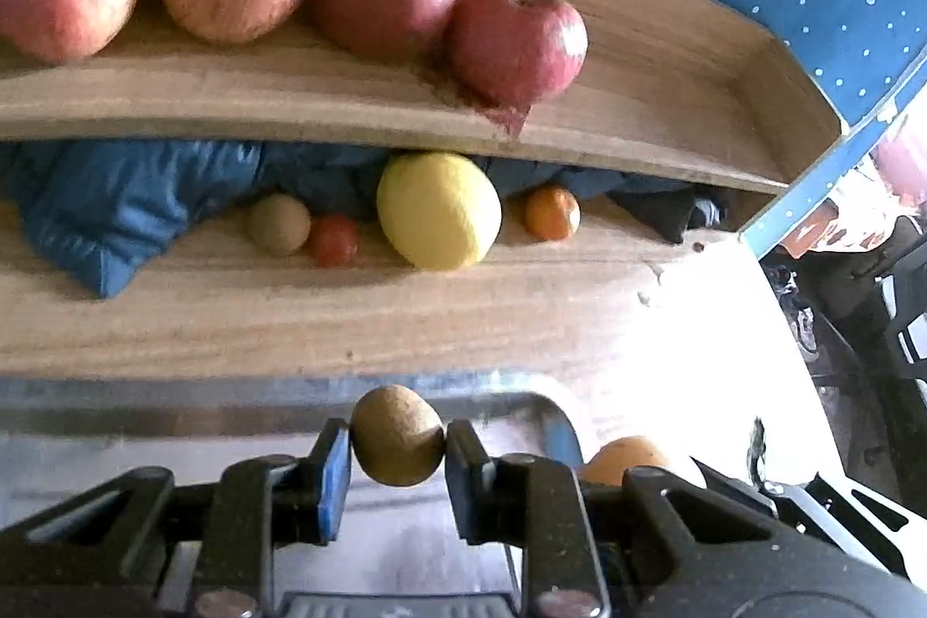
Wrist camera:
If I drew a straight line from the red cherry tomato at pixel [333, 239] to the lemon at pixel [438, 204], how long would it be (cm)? The direct distance between the red cherry tomato at pixel [333, 239] and the lemon at pixel [438, 204] works out to 5.1 cm.
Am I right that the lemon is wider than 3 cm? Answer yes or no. yes
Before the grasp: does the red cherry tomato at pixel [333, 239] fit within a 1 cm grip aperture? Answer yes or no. no
